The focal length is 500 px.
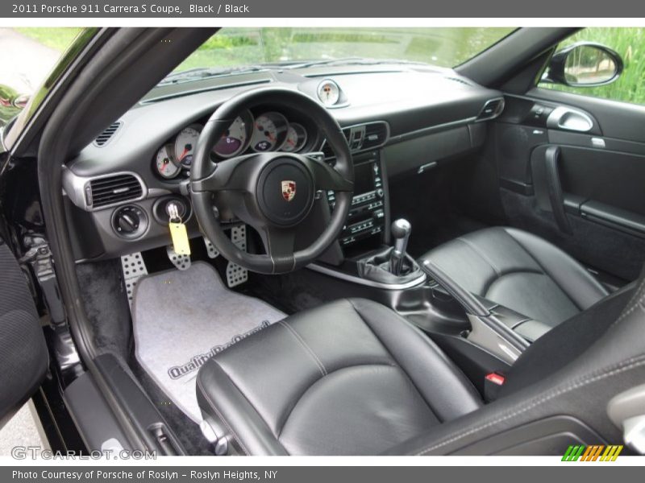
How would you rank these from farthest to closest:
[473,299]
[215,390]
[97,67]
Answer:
[473,299]
[215,390]
[97,67]

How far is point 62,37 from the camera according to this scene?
1.11 meters

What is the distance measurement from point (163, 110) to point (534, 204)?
5.84 ft

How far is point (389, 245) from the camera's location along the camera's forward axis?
2.25 metres

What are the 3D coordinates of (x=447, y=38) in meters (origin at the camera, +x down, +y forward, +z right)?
(-0.91, 2.24, 0.56)

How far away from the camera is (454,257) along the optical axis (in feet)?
6.07

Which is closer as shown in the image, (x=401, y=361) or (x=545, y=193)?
(x=401, y=361)

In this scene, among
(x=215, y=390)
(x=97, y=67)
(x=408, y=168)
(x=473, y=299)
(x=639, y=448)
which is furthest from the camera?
(x=408, y=168)

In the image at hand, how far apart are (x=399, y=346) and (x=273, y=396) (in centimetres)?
39

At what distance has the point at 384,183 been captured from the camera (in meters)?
2.17

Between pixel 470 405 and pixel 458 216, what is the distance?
1770 mm

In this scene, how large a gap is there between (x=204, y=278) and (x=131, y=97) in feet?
3.87

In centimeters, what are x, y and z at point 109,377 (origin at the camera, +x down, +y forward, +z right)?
(42, 153, -65)

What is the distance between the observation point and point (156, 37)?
923mm

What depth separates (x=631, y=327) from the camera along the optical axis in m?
0.55

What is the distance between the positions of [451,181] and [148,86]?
201 cm

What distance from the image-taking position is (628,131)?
2055 millimetres

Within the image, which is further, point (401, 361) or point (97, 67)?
point (401, 361)

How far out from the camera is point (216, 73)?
191 cm

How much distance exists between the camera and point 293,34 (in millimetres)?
1911

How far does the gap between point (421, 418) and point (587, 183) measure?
5.07ft

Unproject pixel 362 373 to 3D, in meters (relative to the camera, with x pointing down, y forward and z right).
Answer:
(0.35, 1.30, 0.10)

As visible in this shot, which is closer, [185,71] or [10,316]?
[10,316]
